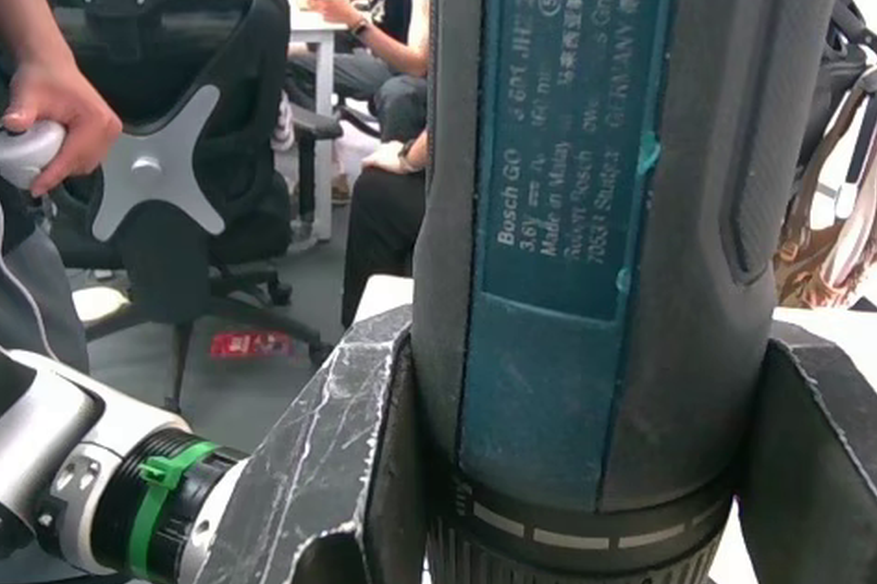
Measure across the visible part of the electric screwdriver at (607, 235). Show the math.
Actual span ≈ 3.2 cm
Endpoints: (424, 226), (773, 244)
Apparent span = sqrt((773 - 424)^2 + (244 - 226)^2) = 349 px
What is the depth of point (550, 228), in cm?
6.1
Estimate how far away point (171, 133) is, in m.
1.20
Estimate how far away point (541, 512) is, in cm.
7.1
